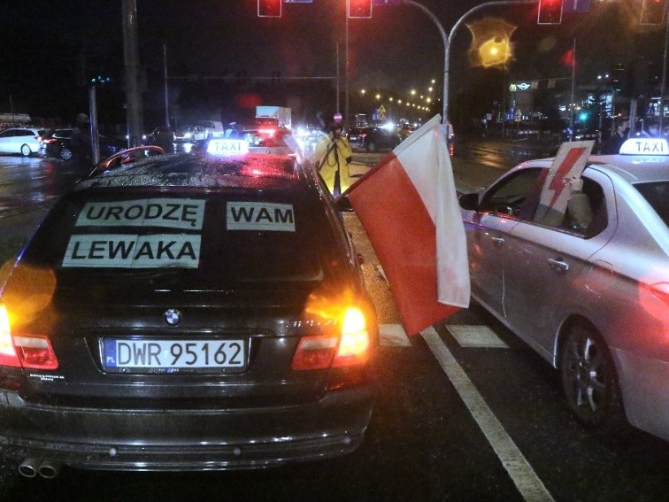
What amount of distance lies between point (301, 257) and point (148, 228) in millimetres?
742

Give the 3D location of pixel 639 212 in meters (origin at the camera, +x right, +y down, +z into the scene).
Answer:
(1.68, -0.21, 4.14)

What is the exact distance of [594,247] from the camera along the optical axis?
4.33 meters

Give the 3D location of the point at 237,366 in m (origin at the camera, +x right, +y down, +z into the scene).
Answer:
(-0.40, 0.48, 3.09)

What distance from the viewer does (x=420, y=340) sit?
20.3 feet

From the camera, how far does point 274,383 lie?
3.10 m

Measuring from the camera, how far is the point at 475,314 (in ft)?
23.1

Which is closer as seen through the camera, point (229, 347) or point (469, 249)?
point (229, 347)

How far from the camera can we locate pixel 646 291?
368cm

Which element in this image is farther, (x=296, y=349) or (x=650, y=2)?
(x=650, y=2)

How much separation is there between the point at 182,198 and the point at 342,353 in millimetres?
1165

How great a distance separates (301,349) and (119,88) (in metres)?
11.0

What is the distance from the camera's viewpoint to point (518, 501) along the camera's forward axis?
139 inches

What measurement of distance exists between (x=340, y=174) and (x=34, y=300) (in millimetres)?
8461

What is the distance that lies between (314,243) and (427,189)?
951 millimetres

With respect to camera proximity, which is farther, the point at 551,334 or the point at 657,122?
the point at 657,122

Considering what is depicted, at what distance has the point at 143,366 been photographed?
304 cm

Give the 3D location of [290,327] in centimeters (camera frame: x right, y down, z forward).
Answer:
(-18, 31, 309)

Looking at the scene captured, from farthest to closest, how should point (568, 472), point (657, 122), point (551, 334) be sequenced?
1. point (657, 122)
2. point (551, 334)
3. point (568, 472)

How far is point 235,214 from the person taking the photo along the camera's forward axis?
367cm

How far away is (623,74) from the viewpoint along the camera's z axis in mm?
13920

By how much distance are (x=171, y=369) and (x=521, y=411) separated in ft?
8.22

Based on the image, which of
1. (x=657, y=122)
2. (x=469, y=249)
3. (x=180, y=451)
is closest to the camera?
(x=180, y=451)
